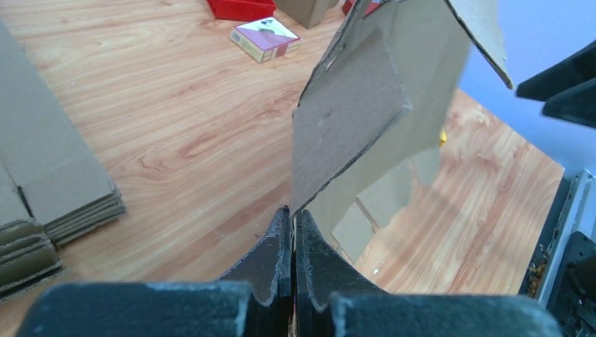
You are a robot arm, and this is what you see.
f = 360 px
the spot at pixel <66, 11> z distance from camera	46 centimetres.
the spot at pixel <252, 159> z distance from camera	41 centimetres.
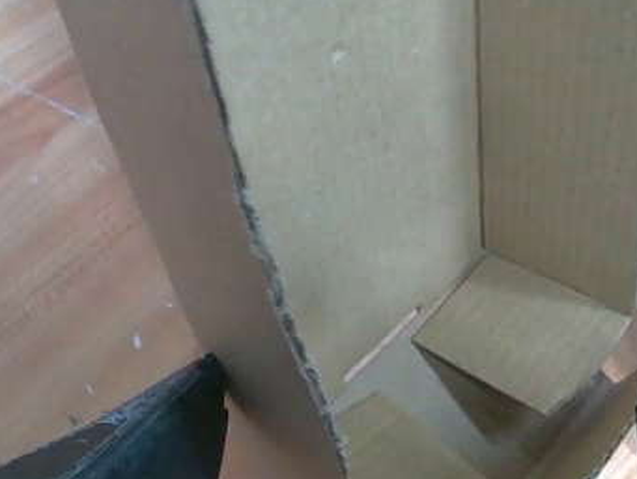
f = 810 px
the spot at pixel <514, 145> z distance from camera	19 centimetres.
the spot at pixel <260, 43> z distance from camera	13 centimetres.
